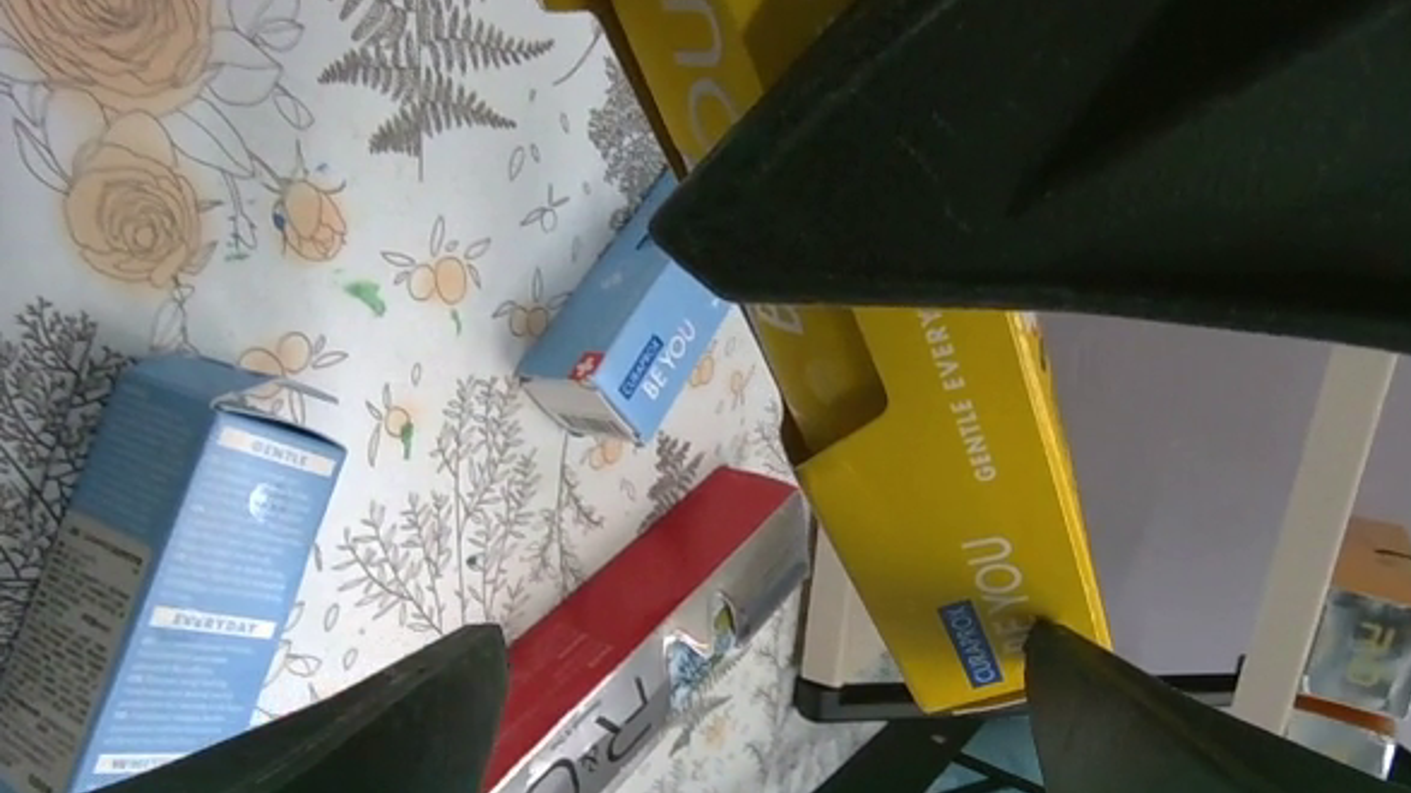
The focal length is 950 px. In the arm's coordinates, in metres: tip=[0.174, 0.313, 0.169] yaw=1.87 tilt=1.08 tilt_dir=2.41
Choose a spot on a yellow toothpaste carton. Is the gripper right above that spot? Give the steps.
Yellow toothpaste carton: at (921, 412)
Where the gripper would land: (317, 496)
Error right in the image ~ -0.004 m
Error up in the image ~ 0.042 m
Image right, in the arm's axes = (cos(yaw), sin(yaw)) = (cos(1.87), sin(1.87)) = (-0.295, 0.956)
Image up, in the arm's axes = (-sin(yaw), cos(yaw)) = (-0.956, -0.295)
Move = error right * image right + error up * image up = -0.004 * (-0.295, 0.956) + 0.042 * (-0.956, -0.295) = (-0.039, -0.016) m
New position = tip + move = (0.174, 0.313) + (-0.039, -0.016) = (0.135, 0.297) m
Distance to move = sqrt((-0.039)**2 + (-0.016)**2) = 0.042 m
Lined up (within 0.02 m)? 0.042 >= 0.02, so no
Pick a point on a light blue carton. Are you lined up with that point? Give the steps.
Light blue carton: at (147, 642)
Where the gripper would land: (317, 496)
Error right in the image ~ -0.040 m
Error up in the image ~ -0.018 m
Image right, in the arm's axes = (cos(yaw), sin(yaw)) = (cos(1.87), sin(1.87)) = (-0.295, 0.956)
Image up, in the arm's axes = (-sin(yaw), cos(yaw)) = (-0.956, -0.295)
Move = error right * image right + error up * image up = -0.040 * (-0.295, 0.956) + (-0.018) * (-0.956, -0.295) = (0.029, -0.033) m
New position = tip + move = (0.174, 0.313) + (0.029, -0.033) = (0.203, 0.280) m
Distance to move = sqrt(0.029**2 + (-0.033)**2) = 0.044 m
Lined up (within 0.02 m)? 0.044 >= 0.02, so no
